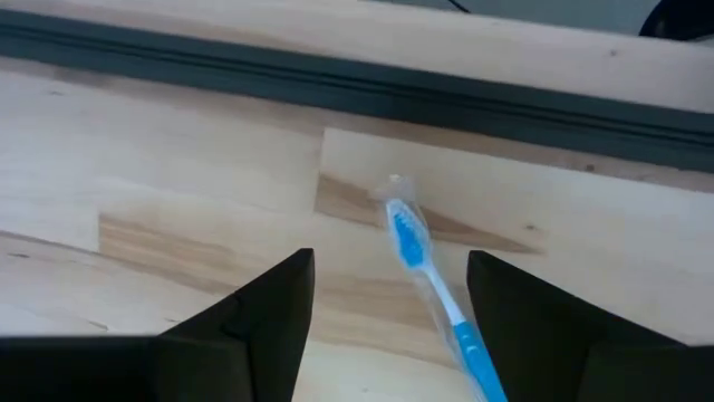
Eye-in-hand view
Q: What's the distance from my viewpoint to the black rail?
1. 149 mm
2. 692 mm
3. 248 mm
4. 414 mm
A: 1.
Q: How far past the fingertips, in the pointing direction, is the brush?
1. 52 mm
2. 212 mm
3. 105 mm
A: 1.
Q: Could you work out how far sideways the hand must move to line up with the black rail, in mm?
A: left: 20 mm
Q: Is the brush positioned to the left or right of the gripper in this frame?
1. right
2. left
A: 1.
